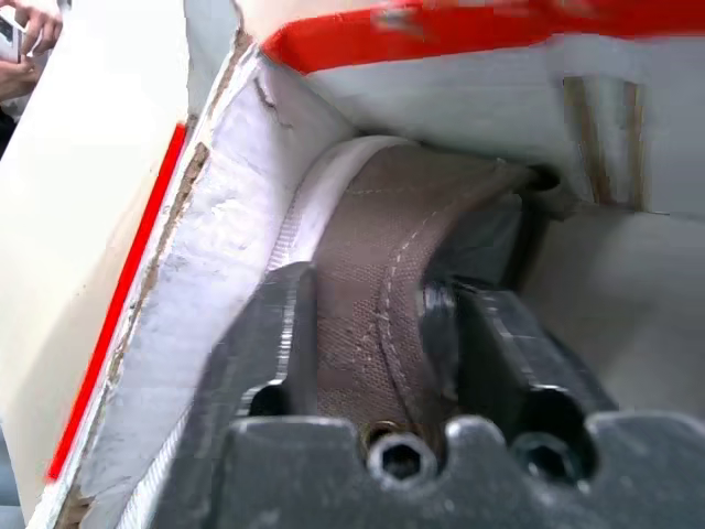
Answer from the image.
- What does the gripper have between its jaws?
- A brown canvas shoe
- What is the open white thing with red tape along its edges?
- Box
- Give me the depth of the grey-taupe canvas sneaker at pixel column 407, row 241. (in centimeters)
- 9.1 cm
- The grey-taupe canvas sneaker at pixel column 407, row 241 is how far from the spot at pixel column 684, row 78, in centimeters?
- 5.1 cm
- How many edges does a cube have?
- A cube has 12 edges.
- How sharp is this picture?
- The picture is somewhat soft and blurry, though the main shapes are still clear.
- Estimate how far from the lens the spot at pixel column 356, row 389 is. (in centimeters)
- 8.7 cm
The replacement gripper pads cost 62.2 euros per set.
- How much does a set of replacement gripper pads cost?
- A set of replacement gripper pads costs 62.2 euros.
